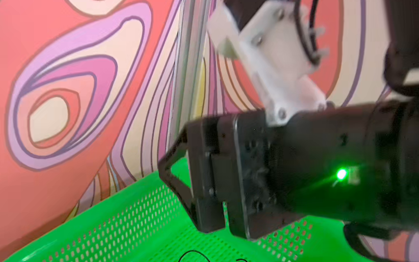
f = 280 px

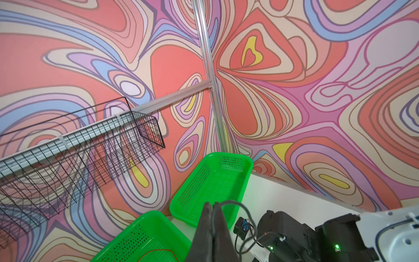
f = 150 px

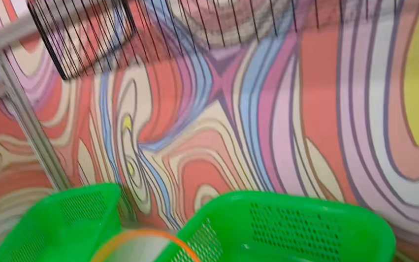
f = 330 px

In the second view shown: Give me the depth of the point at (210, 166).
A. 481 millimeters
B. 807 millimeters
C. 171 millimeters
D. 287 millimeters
B

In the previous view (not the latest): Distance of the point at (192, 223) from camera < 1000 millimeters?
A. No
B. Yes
B

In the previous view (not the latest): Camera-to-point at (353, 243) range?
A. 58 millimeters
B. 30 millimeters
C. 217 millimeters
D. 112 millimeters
C

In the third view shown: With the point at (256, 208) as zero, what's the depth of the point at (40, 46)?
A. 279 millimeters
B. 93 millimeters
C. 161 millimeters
B

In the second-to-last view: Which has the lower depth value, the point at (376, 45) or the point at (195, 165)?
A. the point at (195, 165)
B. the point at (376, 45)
B

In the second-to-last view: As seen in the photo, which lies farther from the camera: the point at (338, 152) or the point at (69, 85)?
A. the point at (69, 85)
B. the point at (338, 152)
B

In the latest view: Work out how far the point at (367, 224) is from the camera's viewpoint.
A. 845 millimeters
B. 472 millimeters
B

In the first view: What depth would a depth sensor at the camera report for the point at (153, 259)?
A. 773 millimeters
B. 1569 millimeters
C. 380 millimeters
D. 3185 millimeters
C

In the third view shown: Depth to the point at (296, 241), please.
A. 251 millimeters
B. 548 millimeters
B

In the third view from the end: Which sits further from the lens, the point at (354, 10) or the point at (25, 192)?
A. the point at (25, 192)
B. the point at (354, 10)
B

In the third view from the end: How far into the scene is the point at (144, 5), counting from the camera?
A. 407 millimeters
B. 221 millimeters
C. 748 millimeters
A

